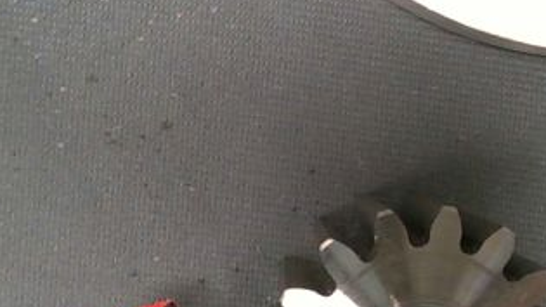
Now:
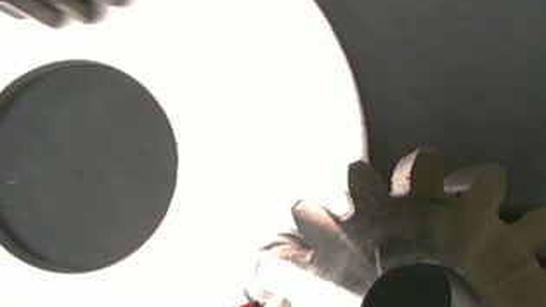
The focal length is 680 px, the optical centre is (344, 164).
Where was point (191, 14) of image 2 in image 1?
out of view
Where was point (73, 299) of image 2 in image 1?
out of view
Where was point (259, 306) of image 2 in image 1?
on the gripper
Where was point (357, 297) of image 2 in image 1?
moved
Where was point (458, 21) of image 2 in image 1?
out of view
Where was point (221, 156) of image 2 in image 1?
out of view
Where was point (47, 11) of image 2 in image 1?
out of view
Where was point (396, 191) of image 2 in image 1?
on the gripper
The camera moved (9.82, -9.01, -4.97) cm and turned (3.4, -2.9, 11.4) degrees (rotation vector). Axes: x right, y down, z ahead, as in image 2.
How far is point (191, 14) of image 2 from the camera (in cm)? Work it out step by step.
Match in image 1: out of view, so can't triangulate
Depth ≈ 16.4 cm
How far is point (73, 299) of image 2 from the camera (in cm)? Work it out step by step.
Match in image 1: out of view, so can't triangulate
Depth ≈ 16.0 cm
